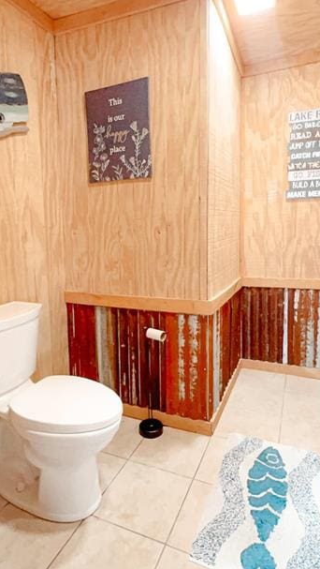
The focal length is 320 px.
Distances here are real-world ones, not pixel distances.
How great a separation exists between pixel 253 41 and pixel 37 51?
1361 mm

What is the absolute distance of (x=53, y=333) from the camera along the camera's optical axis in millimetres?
2034

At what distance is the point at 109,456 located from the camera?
1709 millimetres

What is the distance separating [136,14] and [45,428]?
2.00 meters

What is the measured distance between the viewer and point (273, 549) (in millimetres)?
1218

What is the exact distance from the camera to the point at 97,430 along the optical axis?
3.94 ft

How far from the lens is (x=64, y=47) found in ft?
5.97

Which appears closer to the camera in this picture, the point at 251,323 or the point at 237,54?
the point at 237,54

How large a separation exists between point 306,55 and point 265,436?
2.49m

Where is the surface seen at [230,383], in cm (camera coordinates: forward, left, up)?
(235, -50, -70)

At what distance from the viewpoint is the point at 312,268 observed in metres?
2.43

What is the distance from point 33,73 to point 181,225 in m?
1.18

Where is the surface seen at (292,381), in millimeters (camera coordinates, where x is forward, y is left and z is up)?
(2486, -990, -723)

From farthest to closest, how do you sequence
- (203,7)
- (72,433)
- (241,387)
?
(241,387), (203,7), (72,433)

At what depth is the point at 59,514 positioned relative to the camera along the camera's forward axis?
4.38 feet

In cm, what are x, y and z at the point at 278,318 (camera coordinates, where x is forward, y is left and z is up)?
(257, -92, -26)

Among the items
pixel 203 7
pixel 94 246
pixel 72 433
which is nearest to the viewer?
pixel 72 433

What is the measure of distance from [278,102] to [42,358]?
2.40 metres

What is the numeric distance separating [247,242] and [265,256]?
0.18 m

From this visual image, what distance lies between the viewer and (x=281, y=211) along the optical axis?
246 centimetres

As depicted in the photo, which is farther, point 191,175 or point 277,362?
point 277,362

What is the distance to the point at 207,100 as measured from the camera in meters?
1.57

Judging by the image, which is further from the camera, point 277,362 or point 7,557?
point 277,362
